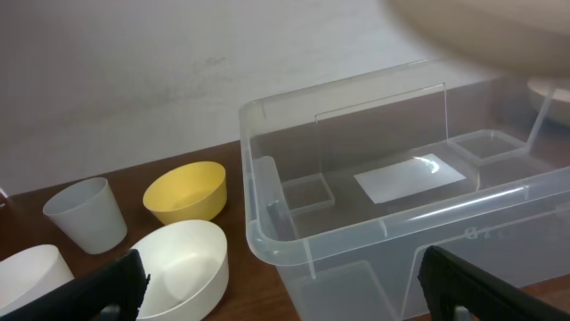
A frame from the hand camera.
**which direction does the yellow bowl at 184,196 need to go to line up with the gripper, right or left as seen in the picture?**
Right

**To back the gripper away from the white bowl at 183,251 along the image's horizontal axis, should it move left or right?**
Right

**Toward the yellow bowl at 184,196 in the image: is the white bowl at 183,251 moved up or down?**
Up

